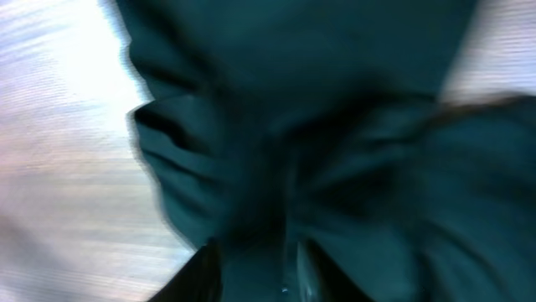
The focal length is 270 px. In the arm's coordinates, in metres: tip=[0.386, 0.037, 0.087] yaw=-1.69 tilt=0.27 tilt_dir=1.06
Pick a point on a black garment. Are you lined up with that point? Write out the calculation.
Black garment: at (293, 158)
Spot straight below the gripper: (301, 159)
Error right in the image ~ -0.006 m
Error up in the image ~ 0.000 m
Image right, in the arm's axes = (cos(yaw), sin(yaw)) = (cos(-1.69), sin(-1.69)) = (-0.119, -0.993)
Image up, in the arm's axes = (-sin(yaw), cos(yaw)) = (0.993, -0.119)
Move = error right * image right + error up * image up = -0.006 * (-0.119, -0.993) + 0.000 * (0.993, -0.119) = (0.001, 0.006) m
New position = tip + move = (0.386, 0.037) + (0.001, 0.006) = (0.387, 0.043) m
Length of the move = sqrt(0.001**2 + 0.006**2) = 0.006 m
Lined up (within 0.02 m)? 0.006 < 0.02, so yes
